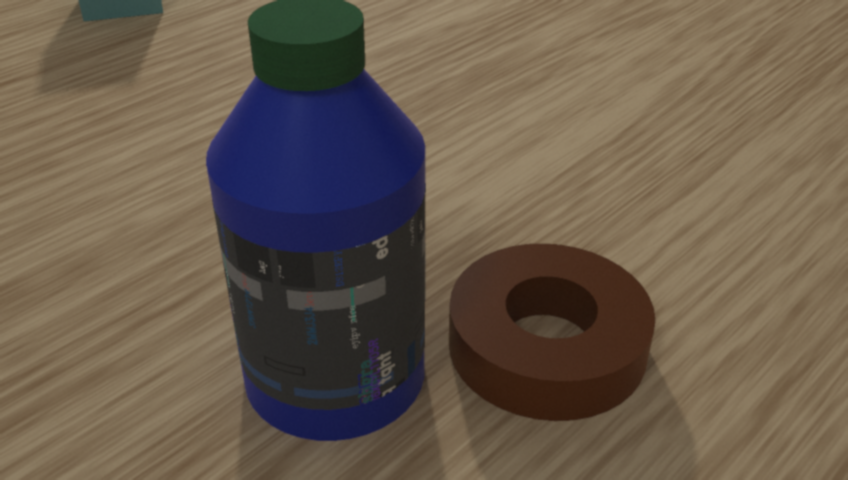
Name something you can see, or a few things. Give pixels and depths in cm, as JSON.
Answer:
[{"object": "bottle", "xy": [321, 228], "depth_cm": 23.5}]

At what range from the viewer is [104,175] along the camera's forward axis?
1.339ft

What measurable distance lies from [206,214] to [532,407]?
0.564 ft

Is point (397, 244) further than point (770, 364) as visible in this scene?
No

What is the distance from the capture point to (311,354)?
263 mm

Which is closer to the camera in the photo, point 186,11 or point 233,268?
point 233,268

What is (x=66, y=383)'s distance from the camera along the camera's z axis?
307 mm

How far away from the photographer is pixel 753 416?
0.971 ft

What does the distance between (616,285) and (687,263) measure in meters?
0.055

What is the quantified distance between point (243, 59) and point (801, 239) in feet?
1.002

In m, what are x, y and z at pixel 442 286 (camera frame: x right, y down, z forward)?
(0.007, 0.018, 0.348)

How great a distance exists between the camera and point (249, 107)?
23.8cm

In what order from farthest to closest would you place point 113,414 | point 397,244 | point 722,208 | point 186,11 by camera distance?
point 186,11 > point 722,208 > point 113,414 > point 397,244

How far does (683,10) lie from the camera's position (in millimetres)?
555

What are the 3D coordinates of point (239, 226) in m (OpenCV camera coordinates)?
(-0.050, -0.004, 0.243)

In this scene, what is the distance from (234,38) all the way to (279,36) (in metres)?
0.314

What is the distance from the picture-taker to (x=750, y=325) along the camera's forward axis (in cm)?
33.1

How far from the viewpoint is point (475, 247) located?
0.367 meters
